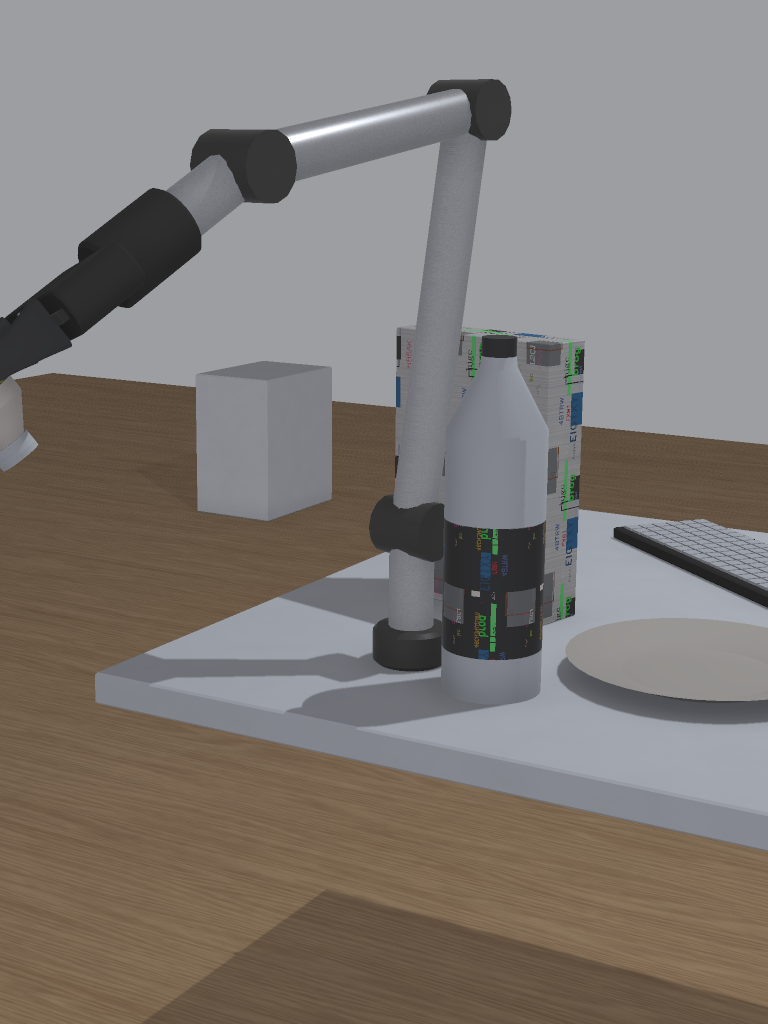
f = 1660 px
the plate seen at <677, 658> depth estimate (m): 1.54
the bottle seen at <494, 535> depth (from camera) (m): 1.39
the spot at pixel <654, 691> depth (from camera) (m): 1.42
